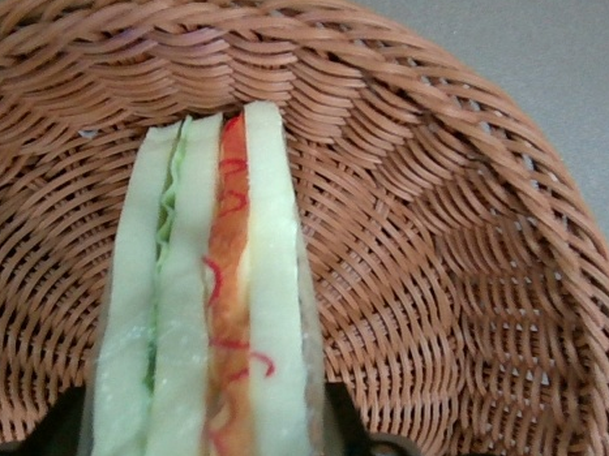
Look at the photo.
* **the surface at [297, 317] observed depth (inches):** 5
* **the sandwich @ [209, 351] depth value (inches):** 5
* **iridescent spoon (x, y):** Not visible
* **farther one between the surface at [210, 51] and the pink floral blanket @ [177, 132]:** Pink floral blanket not visible
